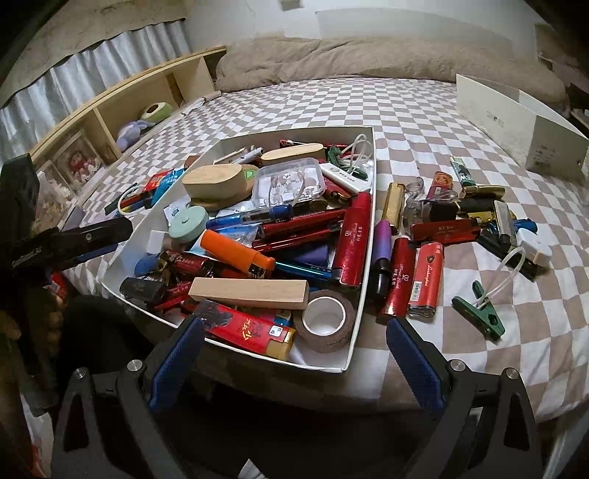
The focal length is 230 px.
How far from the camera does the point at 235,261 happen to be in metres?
0.17

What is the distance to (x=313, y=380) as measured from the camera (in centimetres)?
14.2

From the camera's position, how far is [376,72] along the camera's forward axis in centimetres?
69.9

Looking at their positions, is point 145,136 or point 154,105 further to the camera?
point 154,105

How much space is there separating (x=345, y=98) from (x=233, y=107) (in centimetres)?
42.7

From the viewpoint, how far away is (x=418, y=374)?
7.3 centimetres

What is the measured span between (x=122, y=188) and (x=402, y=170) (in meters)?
0.63

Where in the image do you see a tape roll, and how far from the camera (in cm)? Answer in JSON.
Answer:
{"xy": [326, 321], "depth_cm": 14.6}

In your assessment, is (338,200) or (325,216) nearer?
(325,216)

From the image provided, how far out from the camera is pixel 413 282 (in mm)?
159

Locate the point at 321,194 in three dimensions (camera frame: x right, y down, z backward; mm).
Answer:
(23, -56, -208)

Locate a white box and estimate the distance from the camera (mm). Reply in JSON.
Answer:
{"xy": [295, 132], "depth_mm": 312}

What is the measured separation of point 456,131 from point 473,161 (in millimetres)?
138

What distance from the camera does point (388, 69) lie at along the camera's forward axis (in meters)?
0.67

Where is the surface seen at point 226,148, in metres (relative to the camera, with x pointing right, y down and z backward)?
(-0.123, -0.187, -0.359)

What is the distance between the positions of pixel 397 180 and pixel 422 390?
0.837ft

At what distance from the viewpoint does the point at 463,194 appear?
0.21m

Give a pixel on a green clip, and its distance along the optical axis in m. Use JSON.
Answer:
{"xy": [479, 313], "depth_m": 0.122}

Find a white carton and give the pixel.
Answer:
(515, 122)

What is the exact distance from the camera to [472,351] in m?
0.12
